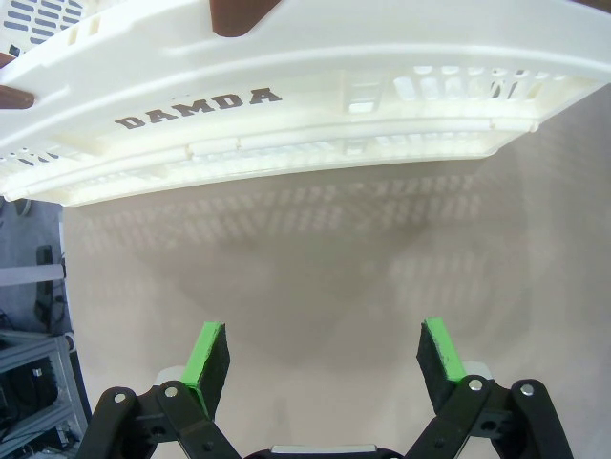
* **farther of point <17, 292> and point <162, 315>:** point <17, 292>
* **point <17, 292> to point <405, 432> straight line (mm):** 1758
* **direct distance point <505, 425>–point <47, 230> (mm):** 1639
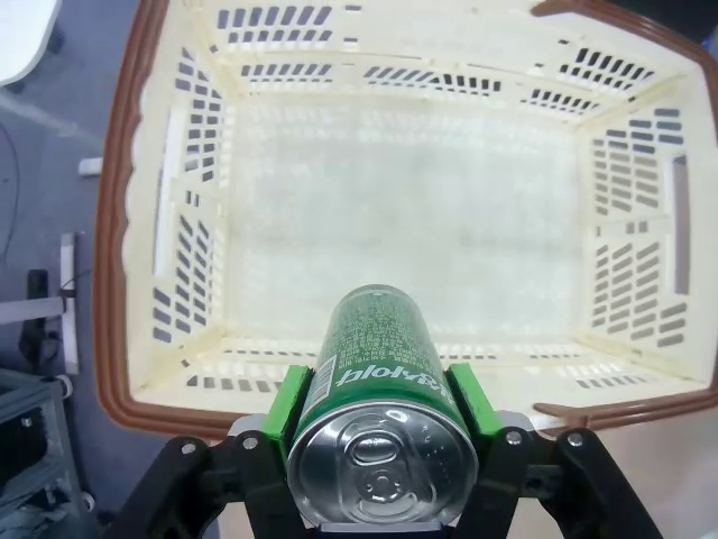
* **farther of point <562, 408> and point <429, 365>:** point <562, 408>
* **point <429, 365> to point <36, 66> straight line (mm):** 1929
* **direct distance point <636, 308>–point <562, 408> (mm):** 177
